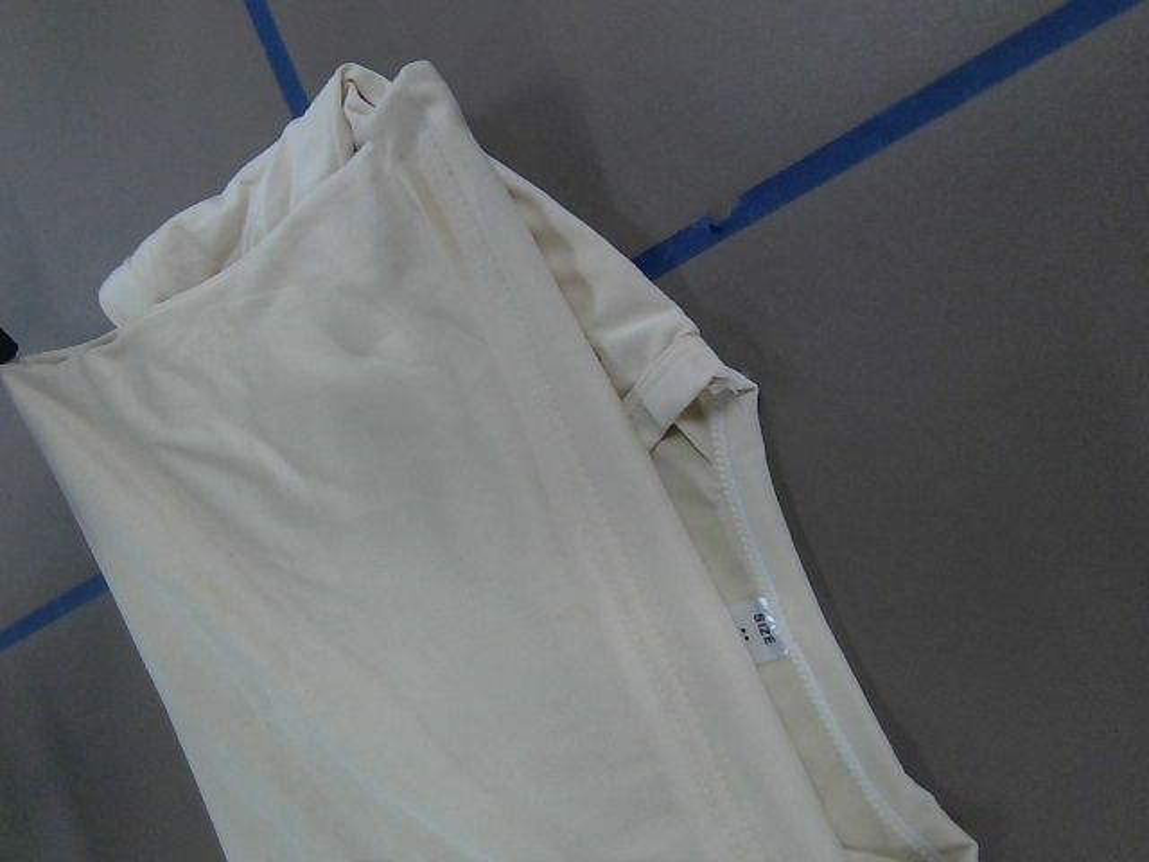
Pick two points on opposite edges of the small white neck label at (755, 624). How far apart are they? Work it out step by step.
Actual size ≈ 1.9 cm
Edges: (746, 602), (770, 660)
Size in the image = √((770 − 746)² + (660 − 602)²) = 63 px
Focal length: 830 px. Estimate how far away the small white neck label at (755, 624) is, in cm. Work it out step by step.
Distance from the camera = focal length × actual size ÷ size in the image = 830 × 1.9 ÷ 63 = 25.0 cm
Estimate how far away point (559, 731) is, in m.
0.29
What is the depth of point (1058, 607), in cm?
23.4
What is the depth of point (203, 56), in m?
0.36
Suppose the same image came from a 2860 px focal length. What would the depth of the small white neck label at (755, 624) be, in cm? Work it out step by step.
Distance from the camera = focal length × actual size ÷ size in the image = 2860 × 1.9 ÷ 63 = 86.3 cm
